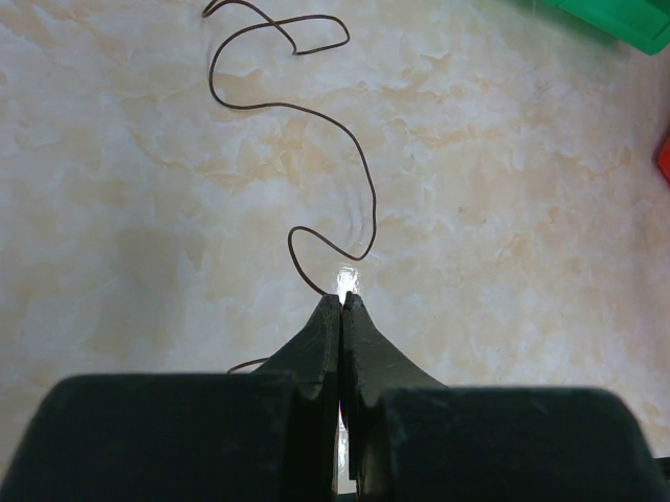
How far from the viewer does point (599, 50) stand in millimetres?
369

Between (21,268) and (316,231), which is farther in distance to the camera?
(316,231)

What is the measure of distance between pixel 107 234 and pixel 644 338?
0.447 meters

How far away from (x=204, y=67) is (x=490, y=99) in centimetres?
21.3

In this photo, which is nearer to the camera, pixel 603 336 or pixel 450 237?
pixel 450 237

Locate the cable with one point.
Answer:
(369,178)

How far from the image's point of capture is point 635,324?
373 mm

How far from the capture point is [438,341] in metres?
0.291

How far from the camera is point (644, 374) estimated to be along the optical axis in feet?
1.229

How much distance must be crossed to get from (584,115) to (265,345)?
1.101 feet

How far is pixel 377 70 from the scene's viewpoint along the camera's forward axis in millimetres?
281

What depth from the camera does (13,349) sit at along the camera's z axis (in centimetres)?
19.9

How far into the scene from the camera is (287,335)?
0.250m

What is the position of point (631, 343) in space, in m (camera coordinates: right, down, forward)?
(0.267, 0.084, 0.370)

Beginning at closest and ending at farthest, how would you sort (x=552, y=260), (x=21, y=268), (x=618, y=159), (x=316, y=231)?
(x=21, y=268) < (x=316, y=231) < (x=552, y=260) < (x=618, y=159)

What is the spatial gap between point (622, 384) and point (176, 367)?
37.5 cm

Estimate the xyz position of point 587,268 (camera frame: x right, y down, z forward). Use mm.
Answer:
(215, 14, 352)

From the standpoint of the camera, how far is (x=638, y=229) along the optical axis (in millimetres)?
380
